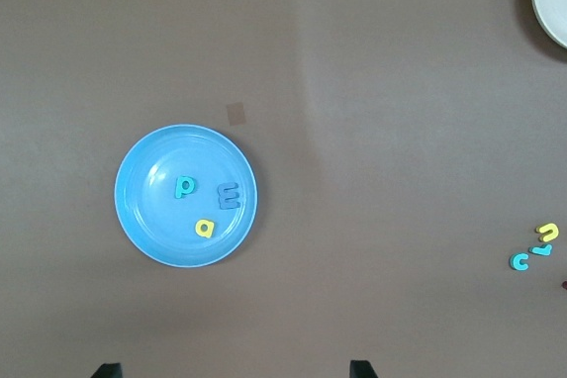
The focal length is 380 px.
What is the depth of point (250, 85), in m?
0.534
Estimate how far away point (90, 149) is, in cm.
55.0
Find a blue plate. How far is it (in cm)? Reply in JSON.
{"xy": [185, 189], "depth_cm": 54.4}
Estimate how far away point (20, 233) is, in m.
0.567
